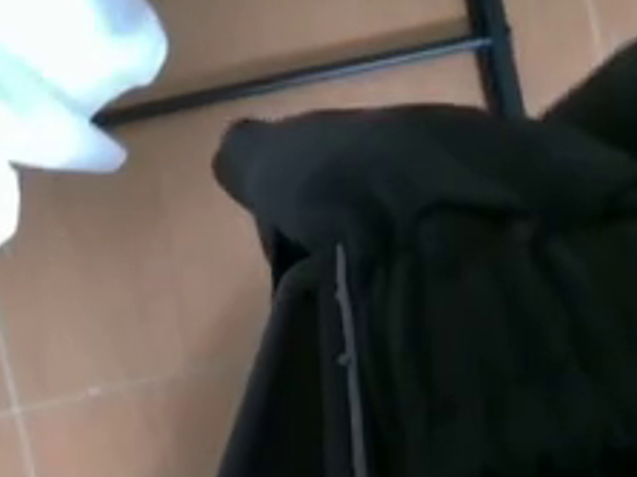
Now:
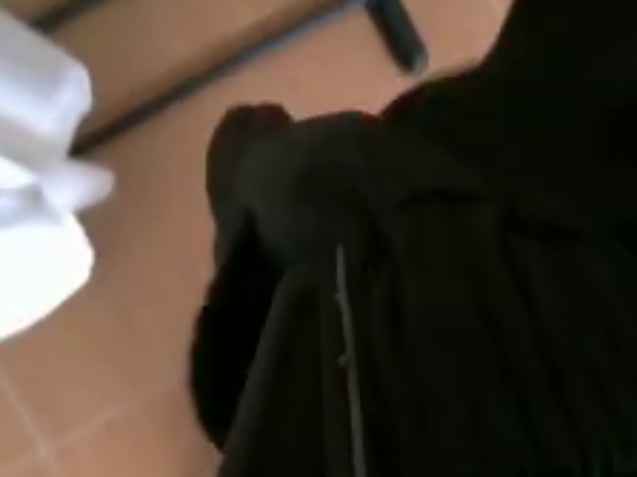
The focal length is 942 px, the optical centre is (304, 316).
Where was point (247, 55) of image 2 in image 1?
[339, 69]
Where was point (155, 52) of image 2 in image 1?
[251, 39]
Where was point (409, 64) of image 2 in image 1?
[503, 114]
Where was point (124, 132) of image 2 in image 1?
[196, 109]
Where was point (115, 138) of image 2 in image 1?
[185, 113]
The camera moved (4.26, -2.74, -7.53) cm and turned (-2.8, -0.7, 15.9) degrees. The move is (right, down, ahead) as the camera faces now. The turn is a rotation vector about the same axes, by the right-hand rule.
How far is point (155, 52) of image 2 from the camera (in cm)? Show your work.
Match in image 1: (251, 39)
Lens distortion: small
Without the rotation = (251, 39) rotated by (2.8, 0.7, -15.9) degrees = (180, 13)
Shift in y = 13 − 52 = -39 px
Pixels from centre = 13 − 316 = -303 px
Depth = (focal length × move down − pixels from centre × move ahead) / shift = (942 × (-2.74) − (-303) × (-7.53)) / (-39) = (-2581.08 − 2281.59) / (-39) = -4862.67 / (-39) = 124.7 cm
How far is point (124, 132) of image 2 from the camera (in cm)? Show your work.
Match in image 1: (196, 109)
Lens distortion: small
Without the rotation = (196, 109) rotated by (2.8, 0.7, -15.9) degrees = (147, 98)
Shift in y = 98 − 132 = -34 px
Pixels from centre = 98 − 316 = -218 px
Depth = (focal length × move down − pixels from centre × move ahead) / shift = (942 × (-2.74) − (-218) × (-7.53)) / (-34) = (-2581.08 − 1641.54) / (-34) = -4222.62 / (-34) = 124.2 cm
